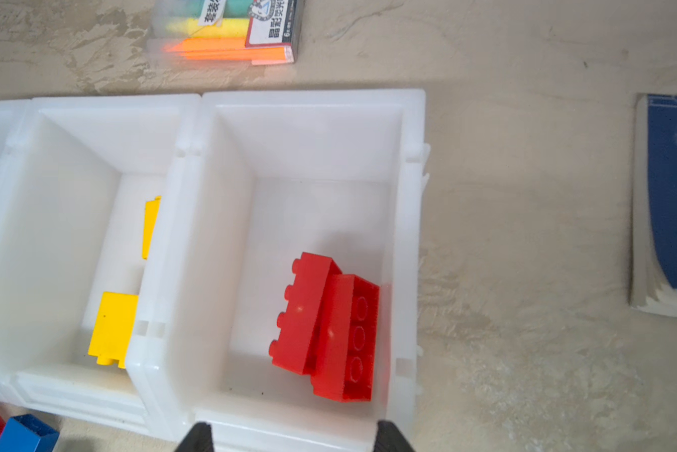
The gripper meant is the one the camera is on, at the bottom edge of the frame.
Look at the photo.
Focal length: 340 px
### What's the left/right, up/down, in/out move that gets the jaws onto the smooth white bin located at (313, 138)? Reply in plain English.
Approximately 14 millimetres to the right, 53 millimetres up and 145 millimetres forward.

